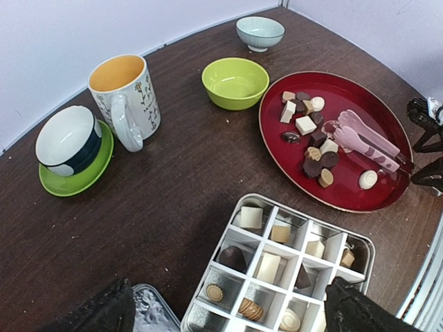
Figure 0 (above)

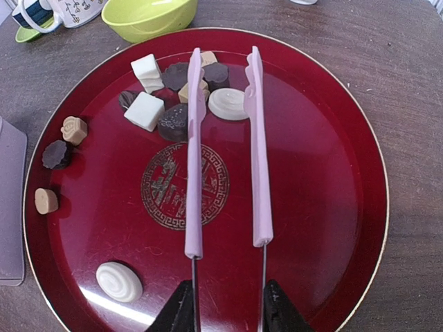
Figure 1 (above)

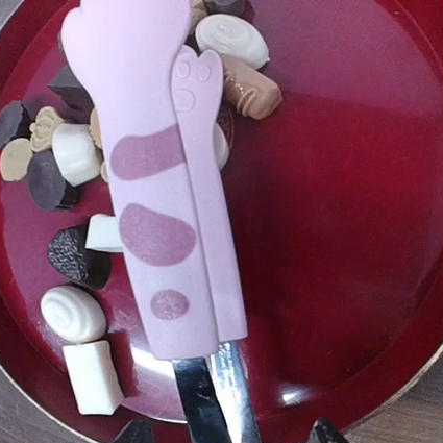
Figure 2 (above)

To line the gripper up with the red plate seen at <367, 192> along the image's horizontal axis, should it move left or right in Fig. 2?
Right
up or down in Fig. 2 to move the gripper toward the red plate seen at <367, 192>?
Up
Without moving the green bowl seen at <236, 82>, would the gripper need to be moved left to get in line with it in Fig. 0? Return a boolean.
False
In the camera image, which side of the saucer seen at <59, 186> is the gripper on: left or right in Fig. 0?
Right
